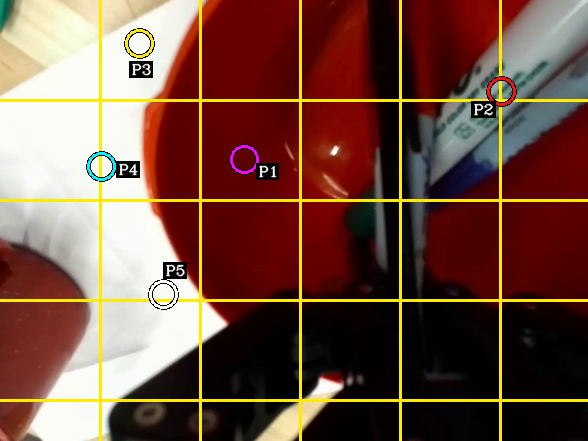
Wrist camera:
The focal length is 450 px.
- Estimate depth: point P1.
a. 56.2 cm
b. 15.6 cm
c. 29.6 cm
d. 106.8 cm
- b
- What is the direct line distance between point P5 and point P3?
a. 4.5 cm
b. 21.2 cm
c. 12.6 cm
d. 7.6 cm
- c
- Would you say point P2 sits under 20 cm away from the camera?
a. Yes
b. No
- a
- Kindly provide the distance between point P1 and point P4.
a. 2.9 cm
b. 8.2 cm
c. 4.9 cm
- b
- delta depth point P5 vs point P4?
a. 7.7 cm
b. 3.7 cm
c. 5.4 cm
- b
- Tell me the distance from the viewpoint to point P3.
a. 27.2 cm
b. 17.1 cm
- b
